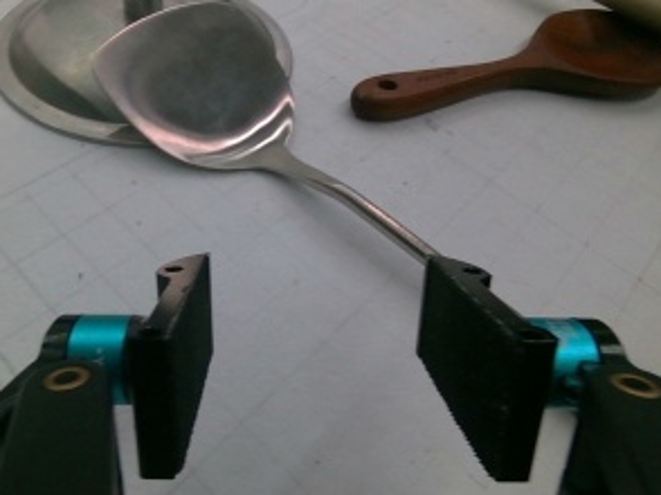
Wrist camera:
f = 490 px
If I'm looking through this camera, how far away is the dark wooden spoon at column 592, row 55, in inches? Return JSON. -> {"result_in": 10.6}
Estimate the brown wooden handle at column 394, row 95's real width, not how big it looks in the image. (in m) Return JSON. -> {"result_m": 0.019}
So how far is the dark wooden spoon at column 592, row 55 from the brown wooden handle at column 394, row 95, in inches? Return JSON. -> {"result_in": 5.3}
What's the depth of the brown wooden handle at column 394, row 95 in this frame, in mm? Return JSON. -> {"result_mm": 227}
